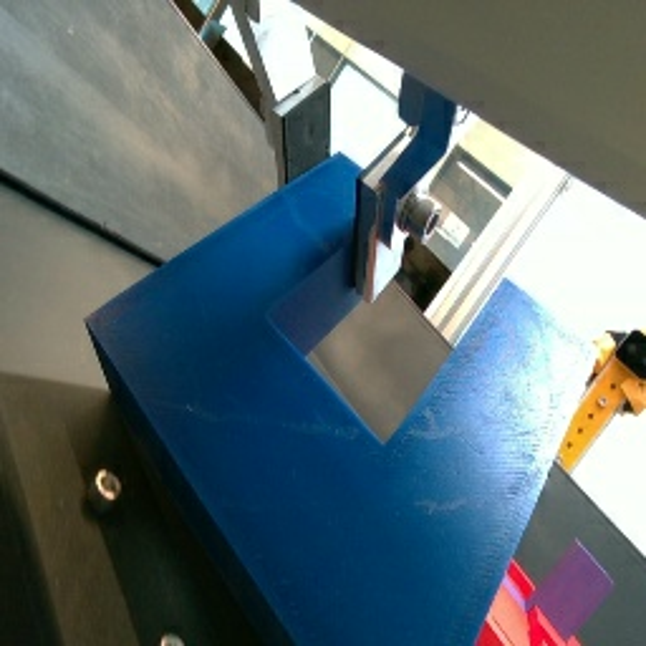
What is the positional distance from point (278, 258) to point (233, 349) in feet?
0.092

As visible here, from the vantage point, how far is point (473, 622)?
0.250ft

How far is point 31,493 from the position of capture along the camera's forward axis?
0.123m

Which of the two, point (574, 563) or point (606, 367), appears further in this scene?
point (606, 367)

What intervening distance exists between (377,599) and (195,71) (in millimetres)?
442

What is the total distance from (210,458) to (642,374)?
0.596 meters

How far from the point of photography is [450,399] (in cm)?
10.0

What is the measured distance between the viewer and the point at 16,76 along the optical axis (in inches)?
9.93

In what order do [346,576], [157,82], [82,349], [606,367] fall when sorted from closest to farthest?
[346,576], [82,349], [157,82], [606,367]

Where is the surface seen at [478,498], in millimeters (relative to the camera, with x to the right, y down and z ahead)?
(36, 30, 88)

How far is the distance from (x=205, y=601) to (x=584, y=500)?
48.9 cm

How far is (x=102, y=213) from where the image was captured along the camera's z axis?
0.990 ft

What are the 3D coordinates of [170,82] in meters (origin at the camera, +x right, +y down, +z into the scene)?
(-0.143, -0.177, 0.383)

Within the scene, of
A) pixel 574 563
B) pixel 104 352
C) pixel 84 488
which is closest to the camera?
pixel 104 352

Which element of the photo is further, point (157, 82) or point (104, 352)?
point (157, 82)

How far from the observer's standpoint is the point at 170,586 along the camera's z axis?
0.458 ft

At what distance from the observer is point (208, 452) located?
0.300 feet

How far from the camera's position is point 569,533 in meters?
0.463

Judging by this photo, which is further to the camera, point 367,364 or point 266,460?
point 367,364

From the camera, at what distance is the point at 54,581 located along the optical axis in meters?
0.112

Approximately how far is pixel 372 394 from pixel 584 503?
0.277m

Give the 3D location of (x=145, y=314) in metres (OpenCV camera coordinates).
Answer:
(-0.047, -0.002, 0.108)

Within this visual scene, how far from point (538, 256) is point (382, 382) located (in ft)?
0.964
